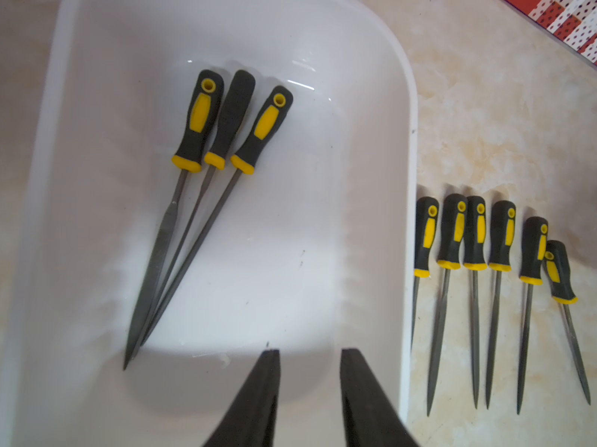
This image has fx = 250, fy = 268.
Which one is deeper in the image, the point at (430, 379) or the smooth rounded storage box seen at (409, 154)? -> The point at (430, 379).
Check whether the distance from the camera to the point at (197, 112) exceeds 20 centimeters. -> No.
What's the camera's distance to the point at (203, 31)? -> 15.7 centimeters.
Depth estimate for the point at (211, 106), please. -> 15.8 centimeters.
depth from camera for the point at (12, 110) -> 14.7 centimeters.
What is the distance between the camera and the point at (260, 130)? -> 16.5 centimeters.
